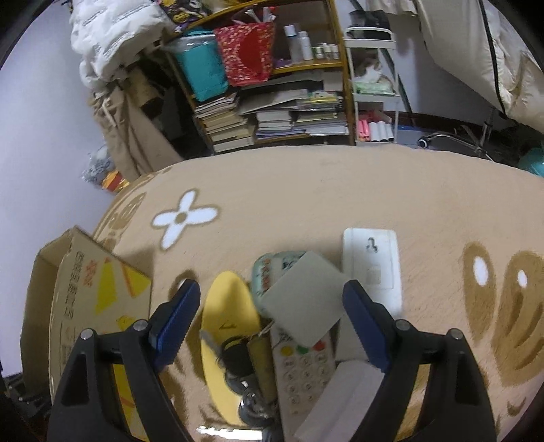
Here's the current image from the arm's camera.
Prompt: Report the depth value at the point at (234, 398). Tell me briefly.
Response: It's roughly 0.119 m from the lens.

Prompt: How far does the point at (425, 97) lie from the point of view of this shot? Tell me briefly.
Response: Close to 0.739 m.

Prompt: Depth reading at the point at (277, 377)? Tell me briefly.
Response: The camera is 0.114 m from the point at (277, 377).

